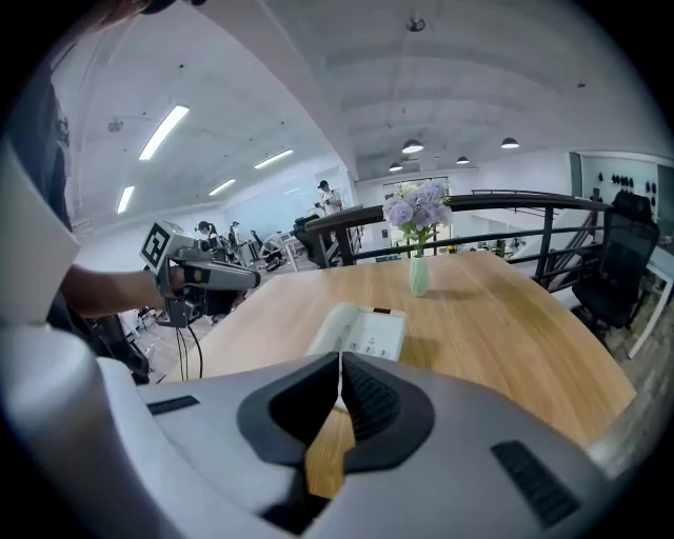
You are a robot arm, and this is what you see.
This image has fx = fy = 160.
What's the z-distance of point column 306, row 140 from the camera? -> I'd say 3.583 metres.
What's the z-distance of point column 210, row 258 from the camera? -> I'd say 0.228 metres.
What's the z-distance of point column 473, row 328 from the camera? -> I'd say 0.294 metres.
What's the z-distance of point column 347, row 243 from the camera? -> I'd say 0.863 metres.
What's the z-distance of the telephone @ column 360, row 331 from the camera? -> I'd say 0.314 metres.
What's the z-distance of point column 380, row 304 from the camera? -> I'd say 0.472 metres.
